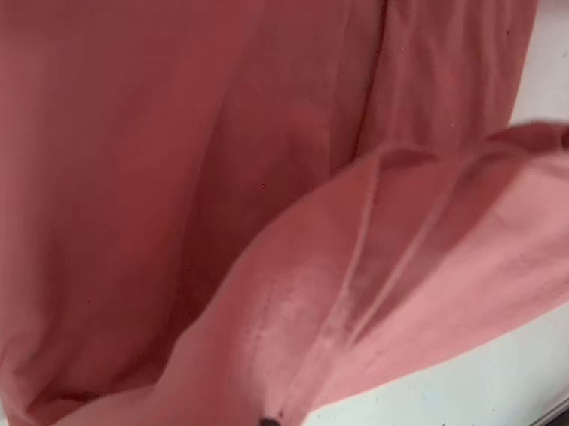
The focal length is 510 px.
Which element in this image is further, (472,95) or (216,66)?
(472,95)

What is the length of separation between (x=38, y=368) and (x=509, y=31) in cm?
24.6

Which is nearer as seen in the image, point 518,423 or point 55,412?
point 55,412

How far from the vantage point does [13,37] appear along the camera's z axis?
0.13 metres

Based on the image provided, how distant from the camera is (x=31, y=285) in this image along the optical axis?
15.9 centimetres

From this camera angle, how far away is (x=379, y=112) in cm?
21.0

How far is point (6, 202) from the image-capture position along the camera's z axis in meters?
0.15

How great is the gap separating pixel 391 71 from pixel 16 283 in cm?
15.7

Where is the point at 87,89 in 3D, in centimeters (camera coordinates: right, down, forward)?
(-5.9, -3.5, 14.4)

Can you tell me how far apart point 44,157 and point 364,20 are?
12.7 centimetres

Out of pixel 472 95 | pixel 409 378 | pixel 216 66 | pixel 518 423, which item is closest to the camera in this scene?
pixel 216 66

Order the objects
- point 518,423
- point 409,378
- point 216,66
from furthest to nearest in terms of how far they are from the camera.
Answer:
point 518,423, point 409,378, point 216,66

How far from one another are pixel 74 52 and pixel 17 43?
0.050 feet

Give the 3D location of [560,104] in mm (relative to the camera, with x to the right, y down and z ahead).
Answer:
(166, -63, 318)

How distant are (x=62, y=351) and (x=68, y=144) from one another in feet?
0.23

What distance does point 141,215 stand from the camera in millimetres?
170

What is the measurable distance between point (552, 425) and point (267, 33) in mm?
515

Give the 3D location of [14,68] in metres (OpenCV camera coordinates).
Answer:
(-0.075, -0.038, 0.132)

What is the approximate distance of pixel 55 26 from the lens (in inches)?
5.24

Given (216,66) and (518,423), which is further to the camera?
(518,423)

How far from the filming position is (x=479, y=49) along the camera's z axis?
23.4 centimetres

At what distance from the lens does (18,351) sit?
166 mm

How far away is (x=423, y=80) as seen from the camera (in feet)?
0.71
